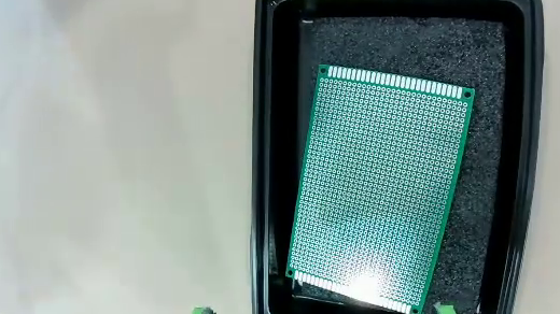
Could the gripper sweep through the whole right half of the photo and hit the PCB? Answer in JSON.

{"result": "yes"}

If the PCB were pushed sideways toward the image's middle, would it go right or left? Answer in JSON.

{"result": "left"}

